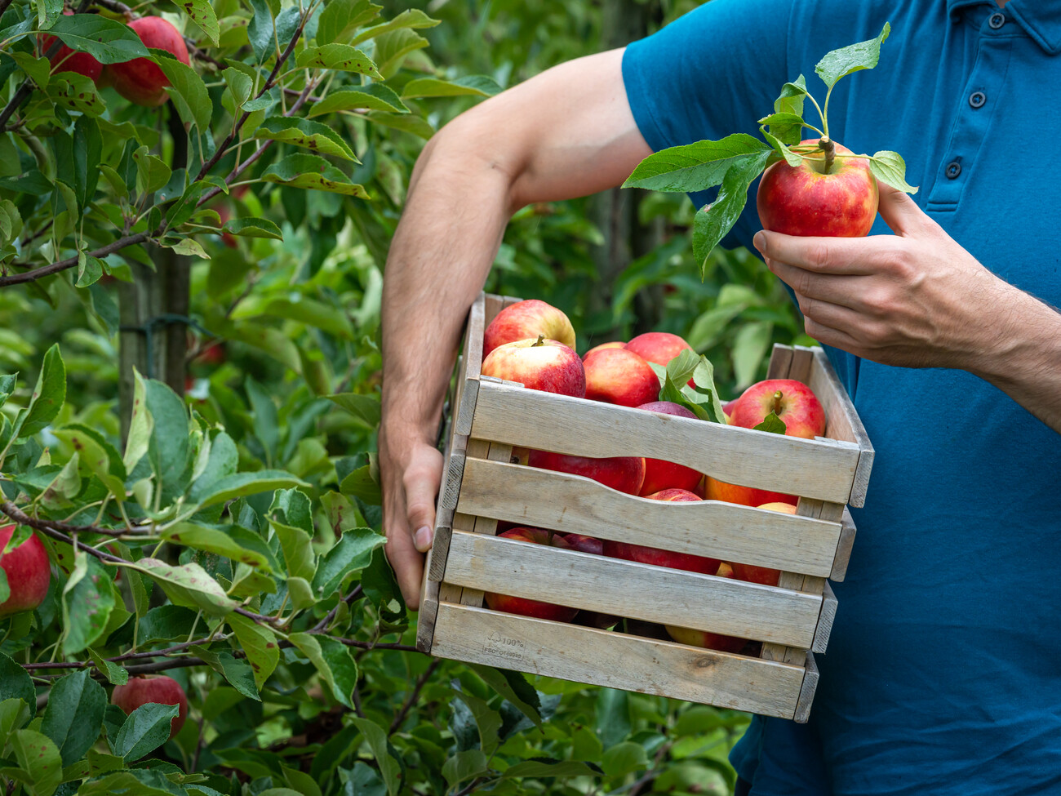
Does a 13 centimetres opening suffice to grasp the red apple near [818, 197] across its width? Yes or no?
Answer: yes
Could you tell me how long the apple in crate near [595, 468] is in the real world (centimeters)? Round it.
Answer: I'd say 8 centimetres.
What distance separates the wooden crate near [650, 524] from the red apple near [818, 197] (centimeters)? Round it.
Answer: Best guess: 24 centimetres.
